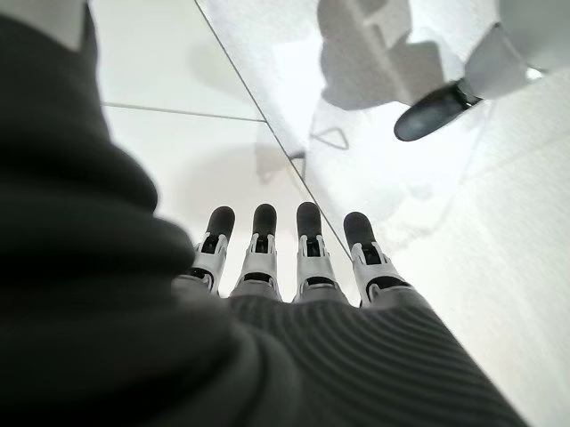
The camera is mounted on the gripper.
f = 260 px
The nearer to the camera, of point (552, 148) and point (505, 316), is point (552, 148).
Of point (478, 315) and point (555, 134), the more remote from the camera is point (478, 315).
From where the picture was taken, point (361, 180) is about 54.2 cm away.
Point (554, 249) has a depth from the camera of 46.6 cm.
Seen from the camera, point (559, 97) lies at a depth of 41.1 cm.
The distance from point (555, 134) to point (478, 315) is 36.1 cm.
